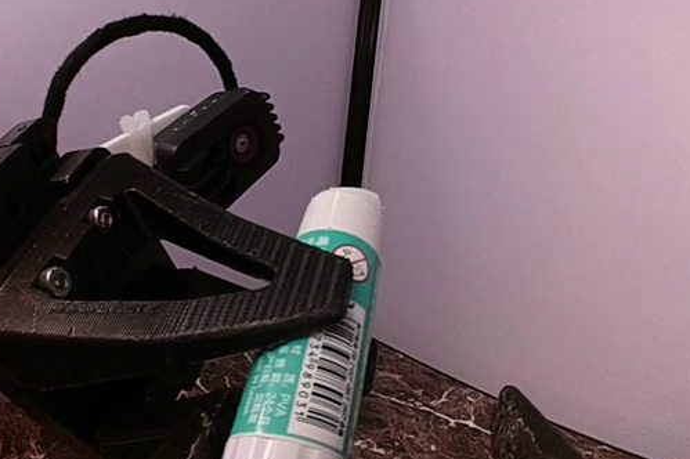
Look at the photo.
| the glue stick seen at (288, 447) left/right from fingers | 12 millimetres to the left. |
